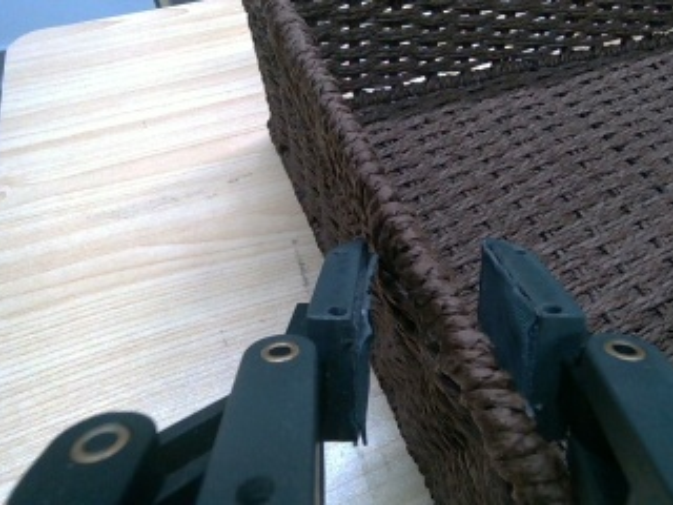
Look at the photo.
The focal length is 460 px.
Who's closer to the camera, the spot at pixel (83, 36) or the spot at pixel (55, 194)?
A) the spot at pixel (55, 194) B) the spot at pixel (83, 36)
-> A)
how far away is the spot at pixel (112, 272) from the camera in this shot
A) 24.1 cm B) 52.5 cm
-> A)
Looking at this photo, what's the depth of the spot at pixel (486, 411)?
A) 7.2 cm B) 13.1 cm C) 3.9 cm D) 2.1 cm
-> A)
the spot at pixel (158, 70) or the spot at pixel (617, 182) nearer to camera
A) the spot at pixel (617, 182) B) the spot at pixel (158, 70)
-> A)
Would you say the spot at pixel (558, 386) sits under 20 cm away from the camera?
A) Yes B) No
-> A)
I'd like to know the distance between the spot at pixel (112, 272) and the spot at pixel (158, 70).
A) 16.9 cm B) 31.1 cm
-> A)
